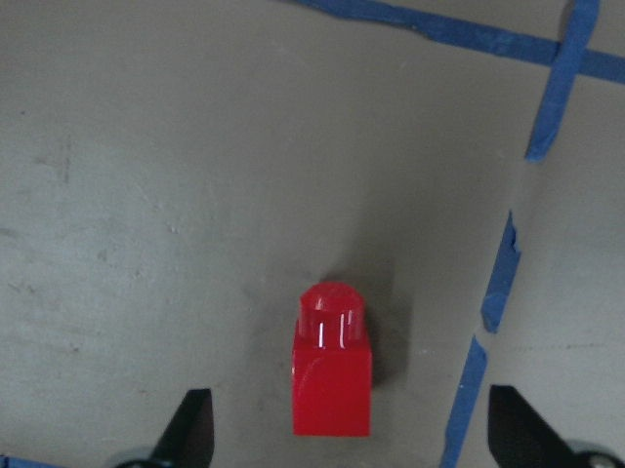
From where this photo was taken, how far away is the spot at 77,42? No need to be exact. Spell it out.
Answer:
eighteen centimetres
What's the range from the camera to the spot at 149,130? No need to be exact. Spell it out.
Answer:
nineteen centimetres
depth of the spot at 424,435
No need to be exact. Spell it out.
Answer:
twenty-two centimetres
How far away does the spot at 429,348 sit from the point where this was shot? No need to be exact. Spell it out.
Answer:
twenty-one centimetres
